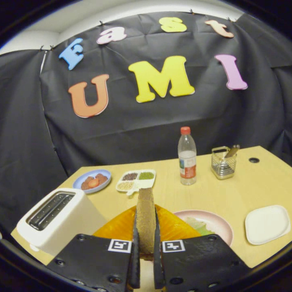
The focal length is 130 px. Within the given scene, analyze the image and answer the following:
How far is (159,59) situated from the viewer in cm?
63.5

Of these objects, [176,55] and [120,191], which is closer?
[120,191]

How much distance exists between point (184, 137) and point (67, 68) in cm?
107.0

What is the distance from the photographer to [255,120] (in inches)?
24.65

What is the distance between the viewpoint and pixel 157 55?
0.626 meters

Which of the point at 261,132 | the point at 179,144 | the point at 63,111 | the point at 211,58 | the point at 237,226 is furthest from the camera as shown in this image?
the point at 63,111

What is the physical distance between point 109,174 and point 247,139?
2.956 ft

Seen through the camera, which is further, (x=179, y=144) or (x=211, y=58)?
(x=211, y=58)

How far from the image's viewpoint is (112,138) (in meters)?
0.829

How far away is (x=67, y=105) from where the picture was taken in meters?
0.788

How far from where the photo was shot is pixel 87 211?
0.723ft

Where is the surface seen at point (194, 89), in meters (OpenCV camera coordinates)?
(0.285, -0.390, 0.673)

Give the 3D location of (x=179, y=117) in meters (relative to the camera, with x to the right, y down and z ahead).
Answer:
(0.197, -0.198, 0.740)

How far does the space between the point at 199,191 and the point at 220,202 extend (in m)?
0.094

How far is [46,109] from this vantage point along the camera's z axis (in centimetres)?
74.4

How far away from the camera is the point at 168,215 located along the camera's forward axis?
0.112 m

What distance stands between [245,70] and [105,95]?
97.2cm
